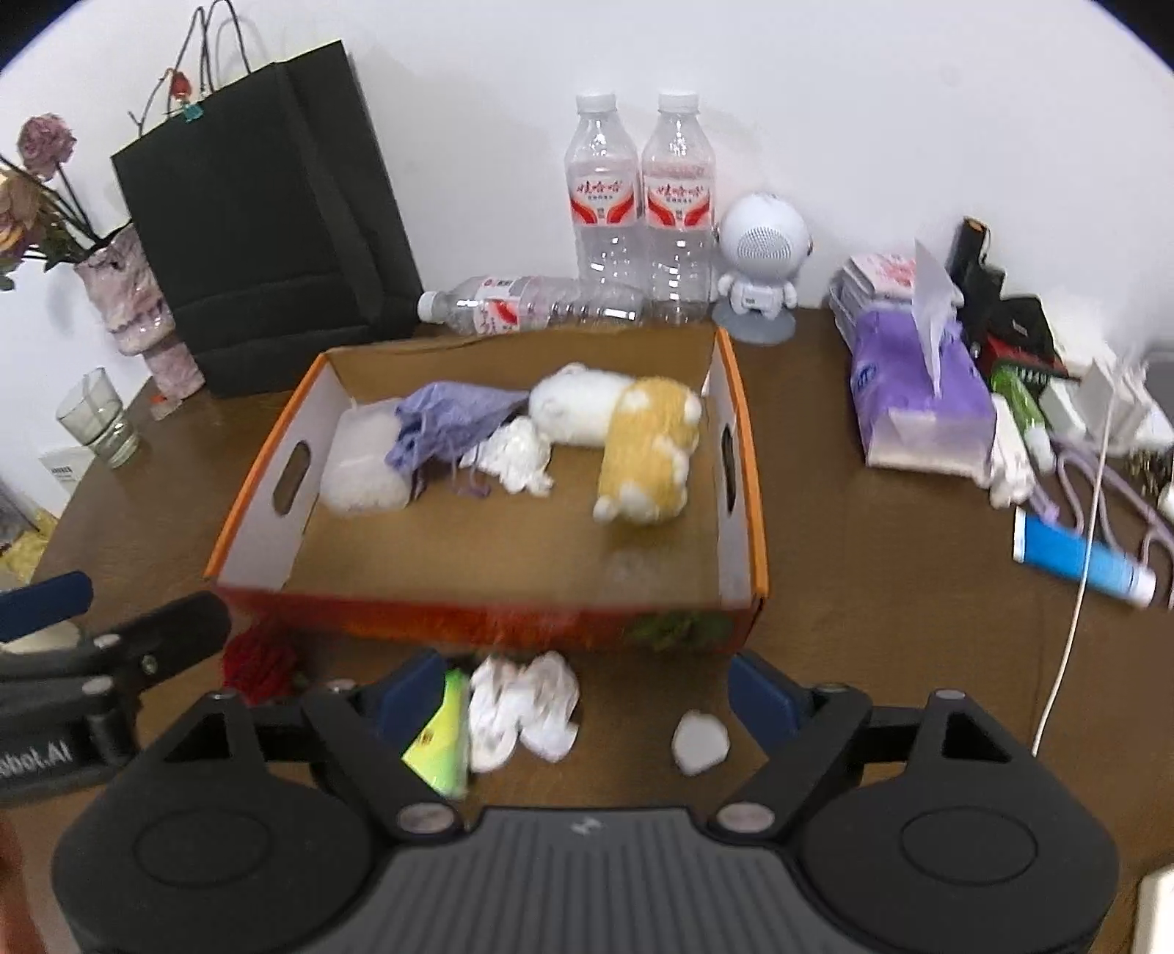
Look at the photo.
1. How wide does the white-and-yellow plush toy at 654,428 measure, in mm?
55mm.
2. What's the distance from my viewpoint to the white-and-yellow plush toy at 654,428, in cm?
33.5cm.
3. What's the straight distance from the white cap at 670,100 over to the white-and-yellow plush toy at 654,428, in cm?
27.2cm.
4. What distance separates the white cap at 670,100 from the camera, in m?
0.326m.
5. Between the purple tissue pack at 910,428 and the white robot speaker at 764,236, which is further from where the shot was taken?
The white robot speaker.
